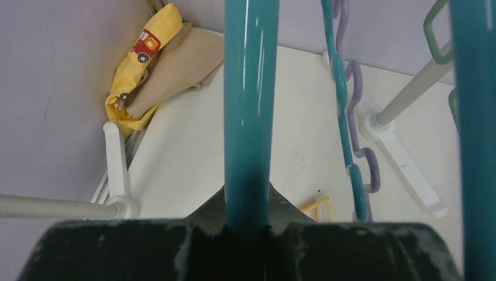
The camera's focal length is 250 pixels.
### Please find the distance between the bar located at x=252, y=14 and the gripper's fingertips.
That's about 0.104 m.

